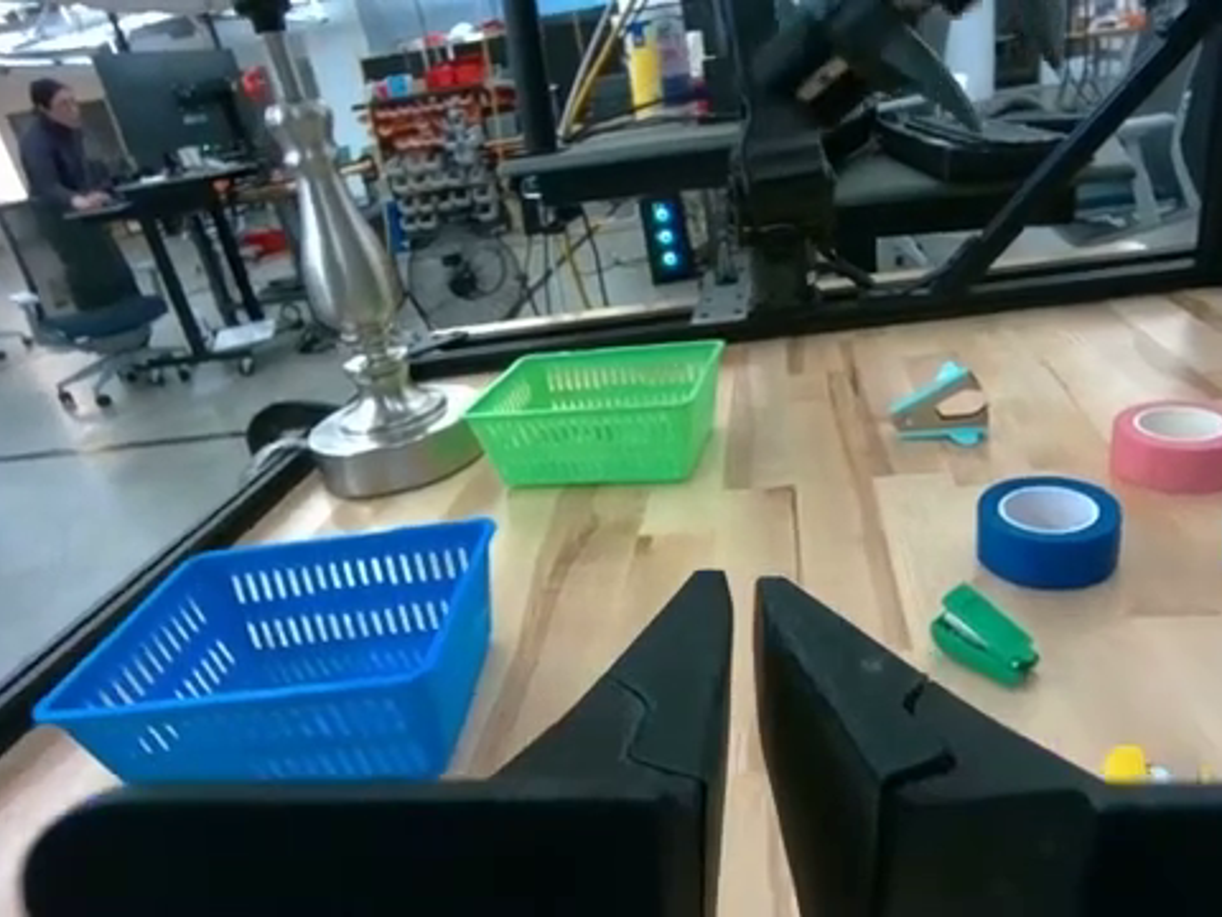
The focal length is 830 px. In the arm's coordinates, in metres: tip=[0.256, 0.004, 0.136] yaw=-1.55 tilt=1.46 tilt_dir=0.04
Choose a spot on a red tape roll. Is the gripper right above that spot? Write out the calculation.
Red tape roll: pixel (1179, 444)
Where the gripper would land: below the image
Error right in the image: about 0.231 m
Error up in the image: about 0.288 m
Image right, in the arm's axes = (cos(yaw), sin(yaw)) = (cos(-1.55), sin(-1.55)) = (0.021, -1.000)
Image up, in the arm's axes = (-sin(yaw), cos(yaw)) = (1.000, 0.021)
Move = error right * image right + error up * image up = 0.231 * (0.021, -1.000) + 0.288 * (1.000, 0.021) = (0.293, -0.225) m
New position = tip + move = (0.256, 0.004) + (0.293, -0.225) = (0.549, -0.221) m
Length of the move = sqrt(0.293^2 + (-0.225)^2) = 0.369 m
Lined up (within 0.02 m)? 0.369 >= 0.02, so no
